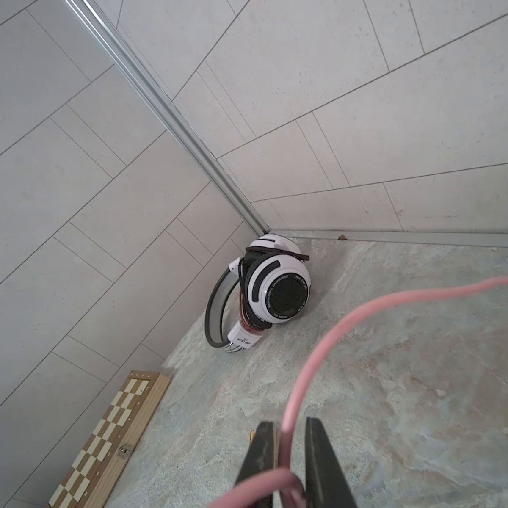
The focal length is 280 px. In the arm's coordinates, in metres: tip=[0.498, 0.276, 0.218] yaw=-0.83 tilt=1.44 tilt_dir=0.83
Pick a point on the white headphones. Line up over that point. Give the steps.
White headphones: at (270, 274)
Where the gripper would land: below the picture
Gap right in the picture ~ -0.092 m
Gap up in the picture ~ 0.271 m
Picture right, in the arm's axes = (cos(yaw), sin(yaw)) = (cos(-0.83), sin(-0.83)) = (0.675, -0.738)
Picture up, in the arm's axes = (-sin(yaw), cos(yaw)) = (0.738, 0.675)
Move = gap right * picture right + gap up * picture up = -0.092 * (0.675, -0.738) + 0.271 * (0.738, 0.675) = (0.138, 0.251) m
Goal = tip + move = (0.498, 0.276) + (0.138, 0.251) = (0.636, 0.527) m
Length of the move = sqrt(0.138**2 + 0.251**2) = 0.286 m
Lined up before moving (within 0.02 m)? 0.286 >= 0.02, so no
